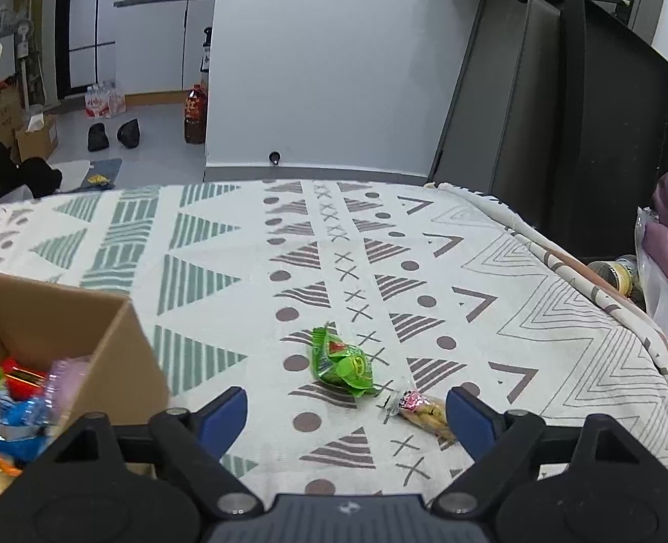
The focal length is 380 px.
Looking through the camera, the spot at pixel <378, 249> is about 36.9 cm away.
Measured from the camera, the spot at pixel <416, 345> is 28.5 cm away.
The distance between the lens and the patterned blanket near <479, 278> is 35.0 cm.
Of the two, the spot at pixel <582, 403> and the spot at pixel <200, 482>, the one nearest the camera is the spot at pixel <200, 482>.
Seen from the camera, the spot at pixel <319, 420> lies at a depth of 22.8 cm.
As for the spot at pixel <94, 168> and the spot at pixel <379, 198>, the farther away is the spot at pixel <94, 168>.
